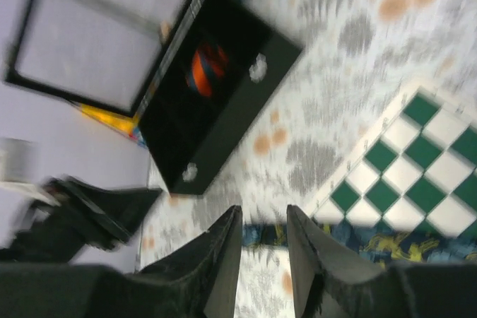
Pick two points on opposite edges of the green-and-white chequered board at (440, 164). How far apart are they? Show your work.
True span ≈ 16.5 cm
Edge pixels: (433, 231), (449, 93)
Apparent span = sqrt((449 - 433)^2 + (231 - 93)^2) = 139 px
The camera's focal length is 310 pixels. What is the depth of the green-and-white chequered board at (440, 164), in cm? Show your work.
Depth = focal length * true span / apparent span = 310 * 16.5 / 139 = 36.8 cm
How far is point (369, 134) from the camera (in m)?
0.422
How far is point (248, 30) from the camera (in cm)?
53.2
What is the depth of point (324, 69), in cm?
48.2
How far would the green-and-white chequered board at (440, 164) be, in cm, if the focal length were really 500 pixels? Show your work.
Depth = focal length * true span / apparent span = 500 * 16.5 / 139 = 59.4 cm
